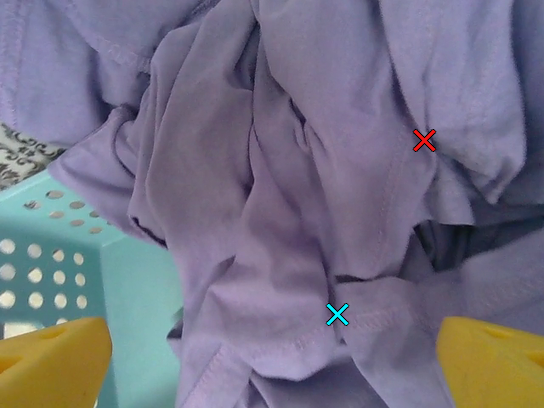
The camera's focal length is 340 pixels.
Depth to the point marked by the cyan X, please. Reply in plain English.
The camera is 154 millimetres from the point marked by the cyan X.
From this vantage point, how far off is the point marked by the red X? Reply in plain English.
Estimated at 137 millimetres.
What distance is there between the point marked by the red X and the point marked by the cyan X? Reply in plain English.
Just about 85 millimetres.
